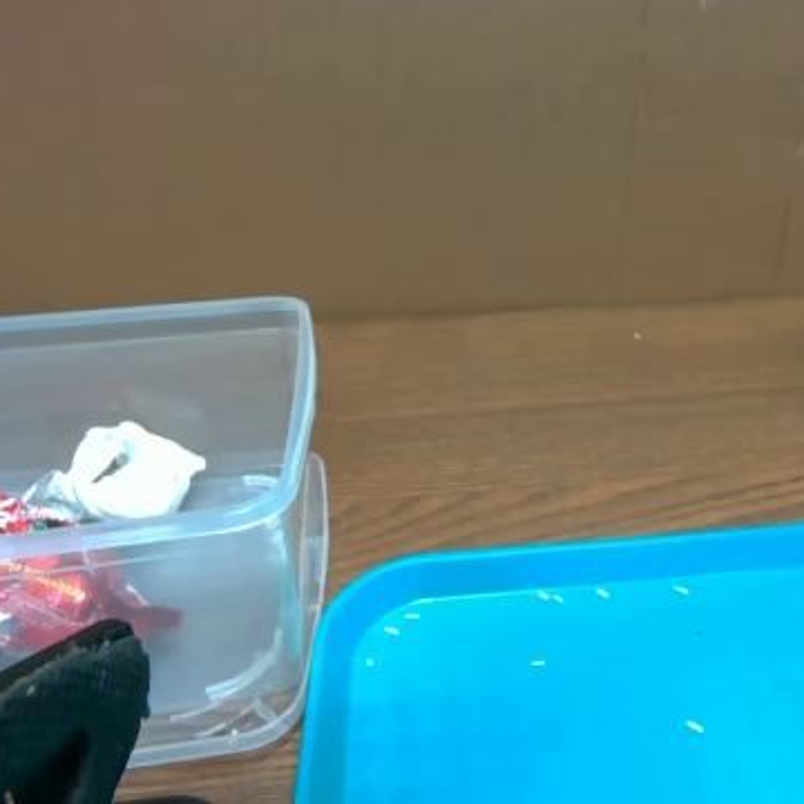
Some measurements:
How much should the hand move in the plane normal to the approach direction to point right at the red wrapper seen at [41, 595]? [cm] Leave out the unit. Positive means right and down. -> -14.5, 8.5
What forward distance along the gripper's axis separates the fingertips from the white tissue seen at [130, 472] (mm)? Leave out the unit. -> 243
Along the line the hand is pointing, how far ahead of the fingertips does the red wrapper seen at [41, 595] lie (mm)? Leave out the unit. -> 110
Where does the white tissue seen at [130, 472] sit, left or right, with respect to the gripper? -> left
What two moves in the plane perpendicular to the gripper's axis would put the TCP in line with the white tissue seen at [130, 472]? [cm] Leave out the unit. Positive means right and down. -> -18.4, 12.1
